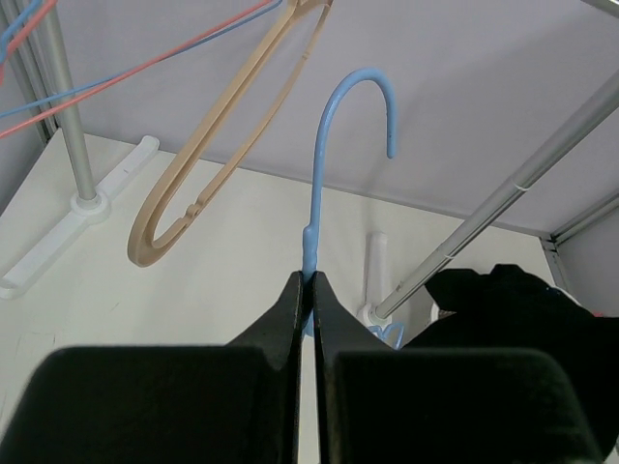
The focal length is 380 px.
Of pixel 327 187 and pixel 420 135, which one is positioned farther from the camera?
pixel 327 187

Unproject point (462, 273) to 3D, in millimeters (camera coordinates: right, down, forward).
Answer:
(269, 68, 677)

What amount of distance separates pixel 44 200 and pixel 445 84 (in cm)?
70.1

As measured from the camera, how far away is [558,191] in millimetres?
851

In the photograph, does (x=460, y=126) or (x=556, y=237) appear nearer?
(x=460, y=126)

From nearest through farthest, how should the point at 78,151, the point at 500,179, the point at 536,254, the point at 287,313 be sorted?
1. the point at 287,313
2. the point at 78,151
3. the point at 500,179
4. the point at 536,254

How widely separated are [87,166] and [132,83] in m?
0.192

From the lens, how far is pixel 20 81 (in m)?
0.610

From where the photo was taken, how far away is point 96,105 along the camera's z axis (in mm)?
689

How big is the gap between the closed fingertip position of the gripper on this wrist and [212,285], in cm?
51.5

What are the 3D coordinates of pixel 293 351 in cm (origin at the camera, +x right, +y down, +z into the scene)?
(-0.4, 2.4, 7.7)

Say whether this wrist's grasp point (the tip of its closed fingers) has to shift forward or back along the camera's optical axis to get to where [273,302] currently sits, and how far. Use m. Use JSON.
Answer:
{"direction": "forward", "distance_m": 0.497}

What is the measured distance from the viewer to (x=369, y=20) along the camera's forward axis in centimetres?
55.1

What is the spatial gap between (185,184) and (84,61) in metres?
0.255

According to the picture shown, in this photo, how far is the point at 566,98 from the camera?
0.650m

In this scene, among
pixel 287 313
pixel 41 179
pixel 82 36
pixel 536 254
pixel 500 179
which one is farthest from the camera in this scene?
pixel 536 254

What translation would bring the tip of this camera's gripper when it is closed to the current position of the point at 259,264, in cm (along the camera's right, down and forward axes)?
(-9.3, 3.5, 52.9)

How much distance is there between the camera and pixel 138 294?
0.590m

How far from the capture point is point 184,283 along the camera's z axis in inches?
24.39

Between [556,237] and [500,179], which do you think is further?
[556,237]

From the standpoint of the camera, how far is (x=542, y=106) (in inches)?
26.18

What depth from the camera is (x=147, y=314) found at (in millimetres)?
576

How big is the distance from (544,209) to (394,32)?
23.63 inches

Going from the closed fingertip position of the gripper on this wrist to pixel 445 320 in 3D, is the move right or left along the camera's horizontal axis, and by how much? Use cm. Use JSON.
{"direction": "right", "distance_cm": 21.4}

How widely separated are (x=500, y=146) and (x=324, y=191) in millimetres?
364

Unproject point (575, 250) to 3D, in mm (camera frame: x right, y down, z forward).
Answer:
(663, 40, 942)

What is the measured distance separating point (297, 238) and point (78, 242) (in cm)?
37.2
